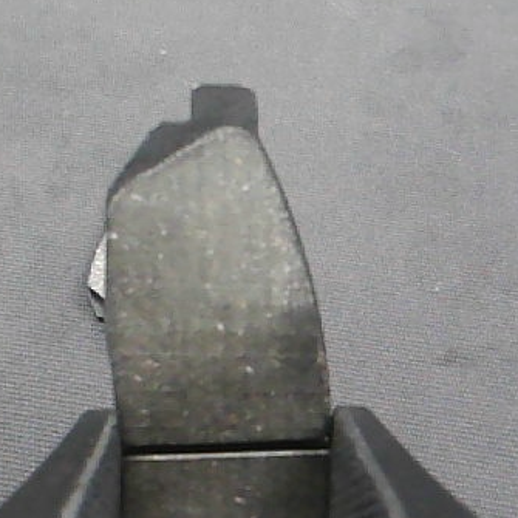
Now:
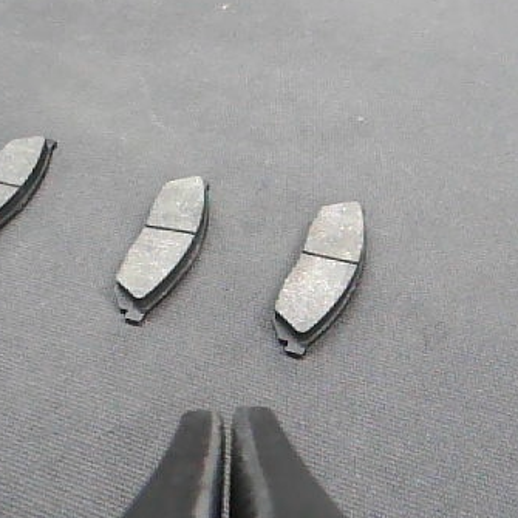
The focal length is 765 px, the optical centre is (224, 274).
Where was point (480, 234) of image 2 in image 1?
[295, 170]
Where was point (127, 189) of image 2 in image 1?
out of view
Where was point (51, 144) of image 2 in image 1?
out of view
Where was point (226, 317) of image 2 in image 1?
[38, 300]
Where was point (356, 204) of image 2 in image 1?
hidden
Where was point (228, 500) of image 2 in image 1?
on the gripper
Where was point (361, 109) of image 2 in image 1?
[162, 40]
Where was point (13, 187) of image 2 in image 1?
out of view
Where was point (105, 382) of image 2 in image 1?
out of view
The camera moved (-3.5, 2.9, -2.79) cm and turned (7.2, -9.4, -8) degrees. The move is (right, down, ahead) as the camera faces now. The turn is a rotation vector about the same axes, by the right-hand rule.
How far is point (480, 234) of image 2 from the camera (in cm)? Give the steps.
Same point in image 1: (295, 170)
Lens distortion: small
Corrected for the turn = (295, 170) rotated by (-7.2, 9.4, 8) degrees = (431, 285)
Disparity in y = 285 - 234 = 51 px
Pixels from centre = 285 - 274 = 11 px
Depth = (focal length * move down - pixels from centre * move ahead) / disparity = (765 * 2.9 - 11 * (-2.79)) / 51 = (2218.5 - (-30.69)) / 51 = 2249.19 / 51 = 44.1 cm
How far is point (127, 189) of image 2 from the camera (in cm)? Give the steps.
Same point in image 1: out of view, so can't triangulate
Estimated depth ≈ 49.2 cm
